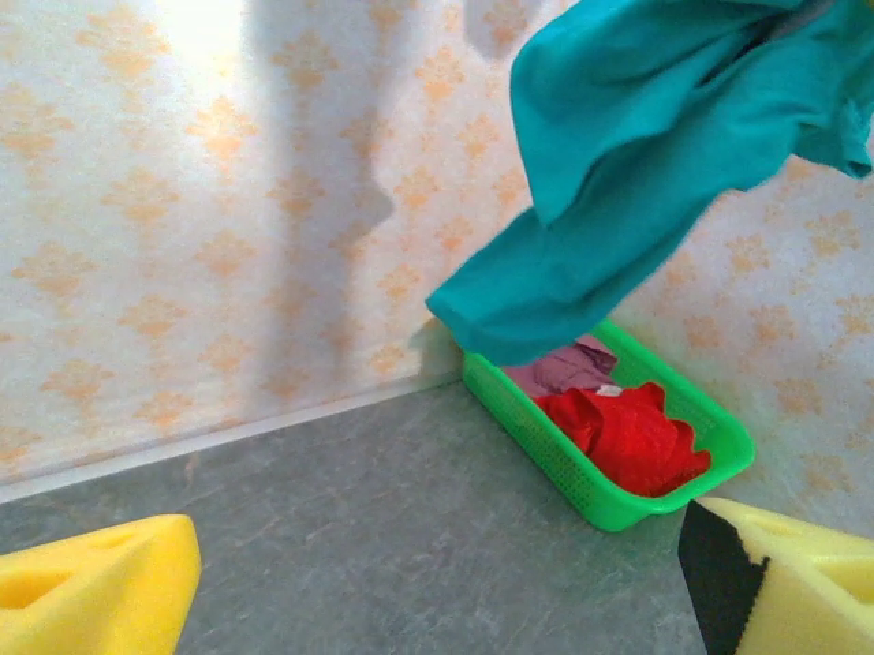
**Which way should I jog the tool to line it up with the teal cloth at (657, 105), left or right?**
Right.

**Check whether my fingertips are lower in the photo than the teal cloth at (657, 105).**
Yes.

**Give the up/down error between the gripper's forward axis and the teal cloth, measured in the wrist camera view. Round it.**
Up by 0.06 metres.

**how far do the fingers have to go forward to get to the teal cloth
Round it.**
0.22 metres.

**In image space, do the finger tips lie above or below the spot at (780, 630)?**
Above.

